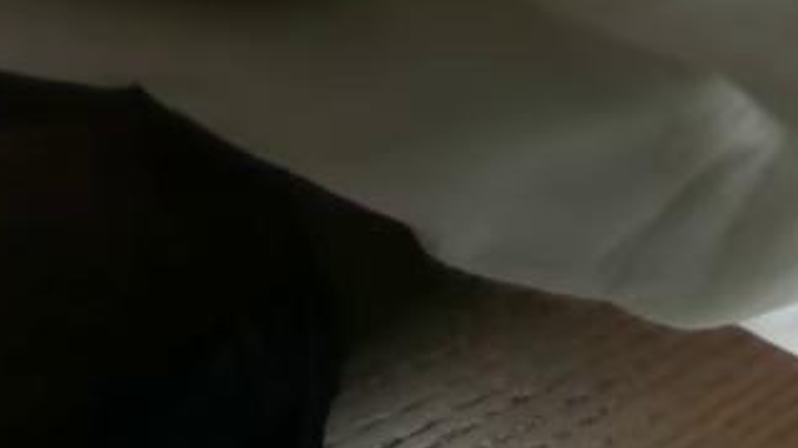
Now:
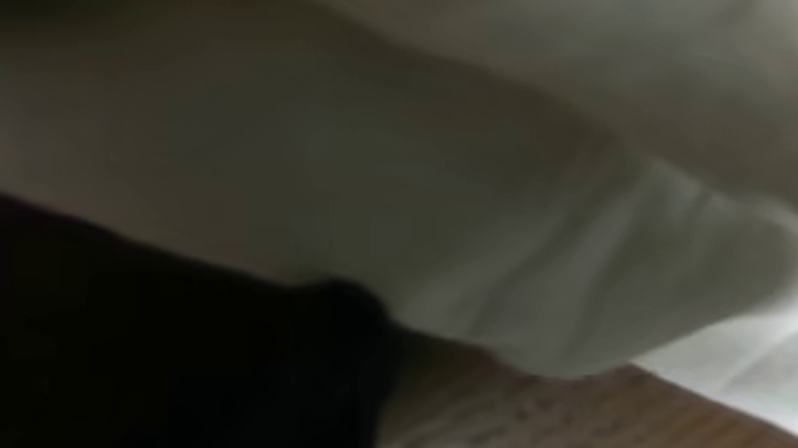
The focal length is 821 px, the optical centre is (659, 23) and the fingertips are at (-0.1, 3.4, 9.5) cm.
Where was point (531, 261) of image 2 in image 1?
[650, 228]
